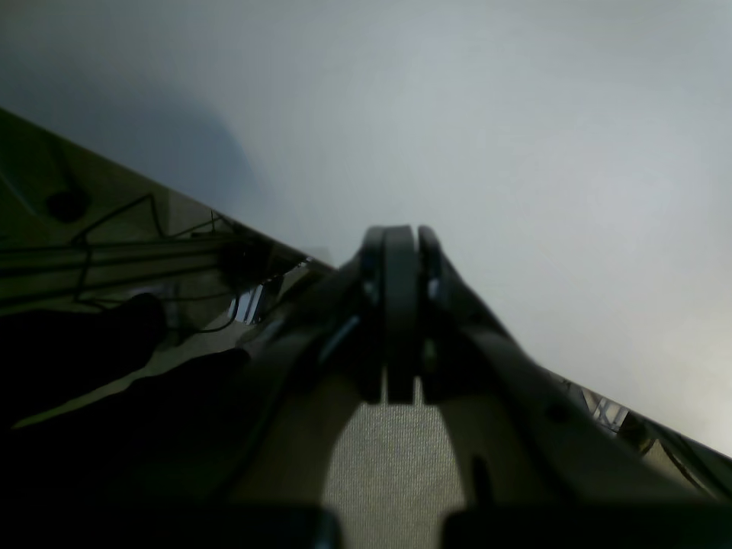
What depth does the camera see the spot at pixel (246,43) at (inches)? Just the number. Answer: 7.8
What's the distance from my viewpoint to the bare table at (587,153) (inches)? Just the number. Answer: 6.7
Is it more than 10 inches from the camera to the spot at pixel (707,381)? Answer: No
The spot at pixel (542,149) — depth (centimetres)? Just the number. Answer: 17.3
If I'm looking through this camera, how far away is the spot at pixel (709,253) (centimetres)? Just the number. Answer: 16.1
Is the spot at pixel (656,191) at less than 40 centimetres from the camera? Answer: Yes
